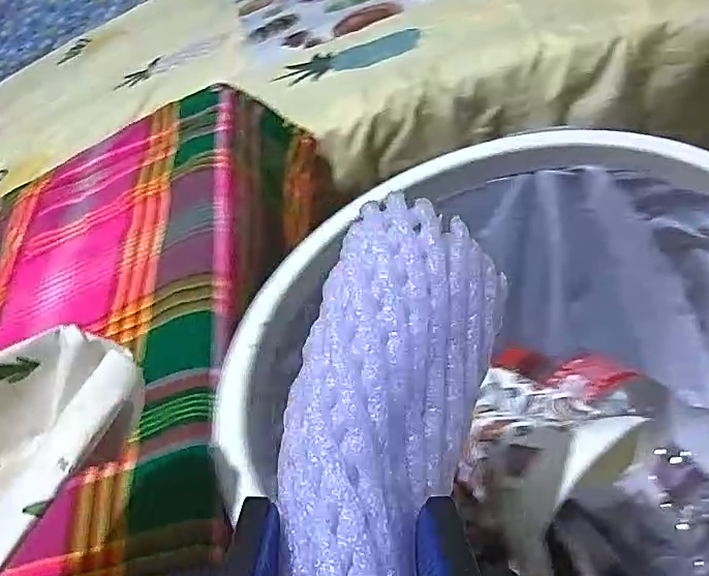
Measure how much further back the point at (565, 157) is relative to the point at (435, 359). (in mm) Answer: 151 mm
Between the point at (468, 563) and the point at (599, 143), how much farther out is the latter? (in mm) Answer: 184 mm
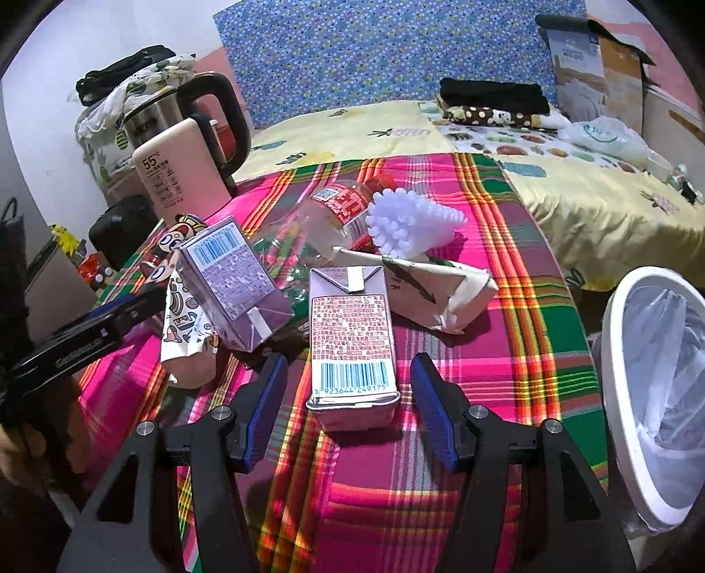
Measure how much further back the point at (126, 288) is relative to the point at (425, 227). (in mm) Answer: 148 mm
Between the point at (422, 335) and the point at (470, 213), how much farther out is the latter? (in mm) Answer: 76 mm
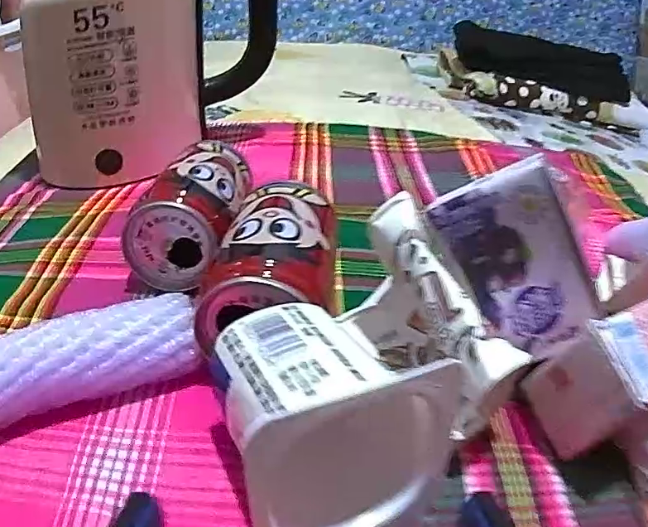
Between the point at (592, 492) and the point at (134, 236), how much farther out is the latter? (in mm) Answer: 73 mm
